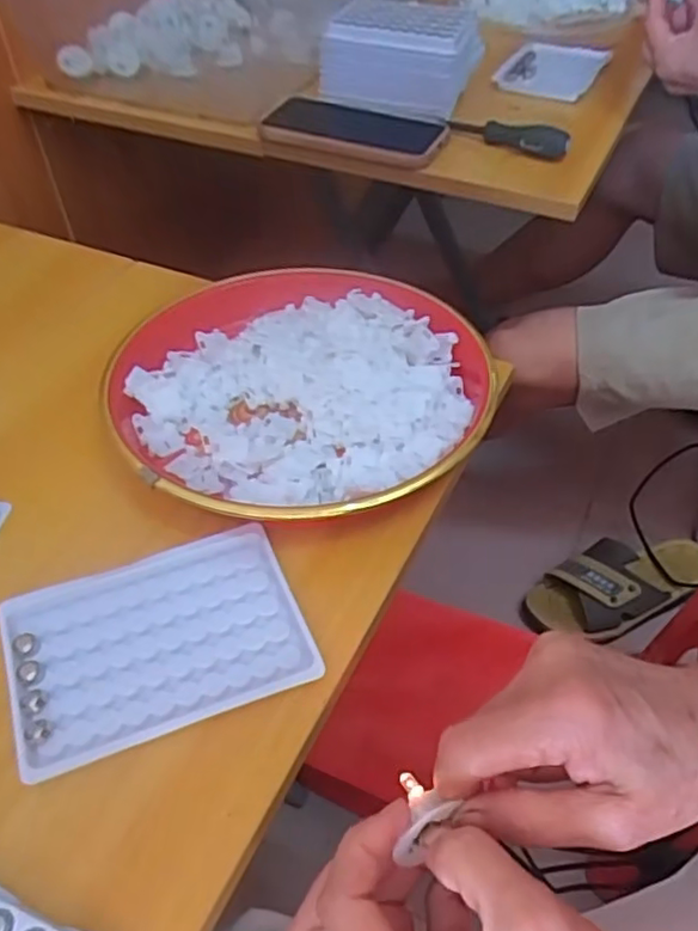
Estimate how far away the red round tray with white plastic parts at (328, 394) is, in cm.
41.6
